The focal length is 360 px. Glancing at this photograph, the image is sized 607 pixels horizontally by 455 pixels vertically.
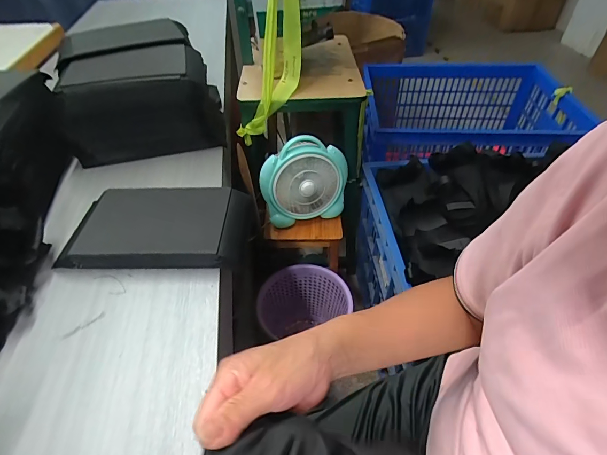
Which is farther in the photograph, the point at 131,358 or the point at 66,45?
the point at 66,45

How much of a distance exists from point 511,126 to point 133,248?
5.996 ft

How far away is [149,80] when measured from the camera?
0.623 m

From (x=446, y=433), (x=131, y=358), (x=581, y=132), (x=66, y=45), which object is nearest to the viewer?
(x=446, y=433)

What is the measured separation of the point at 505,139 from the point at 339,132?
24.42 inches

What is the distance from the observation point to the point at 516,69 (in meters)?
1.608

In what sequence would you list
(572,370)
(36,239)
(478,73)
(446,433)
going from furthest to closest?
(478,73)
(36,239)
(446,433)
(572,370)

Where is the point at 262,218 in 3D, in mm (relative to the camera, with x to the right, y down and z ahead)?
(-119, -27, 1040)

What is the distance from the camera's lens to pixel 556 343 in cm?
22.8

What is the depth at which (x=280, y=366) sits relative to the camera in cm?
27.7

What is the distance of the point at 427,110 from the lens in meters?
1.803

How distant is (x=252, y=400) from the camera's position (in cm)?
25.7

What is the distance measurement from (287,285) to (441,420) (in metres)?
0.737

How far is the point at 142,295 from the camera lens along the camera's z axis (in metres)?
0.511

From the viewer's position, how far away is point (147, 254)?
520 mm

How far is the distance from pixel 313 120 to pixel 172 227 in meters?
0.647

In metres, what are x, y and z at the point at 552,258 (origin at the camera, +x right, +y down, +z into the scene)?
(0.158, 0.020, 0.226)

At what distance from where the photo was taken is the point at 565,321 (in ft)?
0.732

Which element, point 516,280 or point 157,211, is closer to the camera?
point 516,280

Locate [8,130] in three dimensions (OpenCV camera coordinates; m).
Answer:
(-0.479, -0.158, 0.580)

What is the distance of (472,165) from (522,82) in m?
0.937

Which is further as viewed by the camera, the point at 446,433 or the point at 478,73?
the point at 478,73

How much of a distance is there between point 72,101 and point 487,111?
5.821 ft
